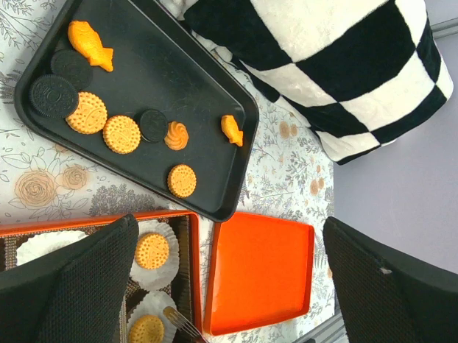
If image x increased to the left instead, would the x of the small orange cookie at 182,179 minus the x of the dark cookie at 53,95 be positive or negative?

negative

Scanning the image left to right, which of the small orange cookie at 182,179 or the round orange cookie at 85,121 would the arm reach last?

the small orange cookie

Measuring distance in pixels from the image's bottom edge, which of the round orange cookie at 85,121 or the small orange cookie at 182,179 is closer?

the small orange cookie

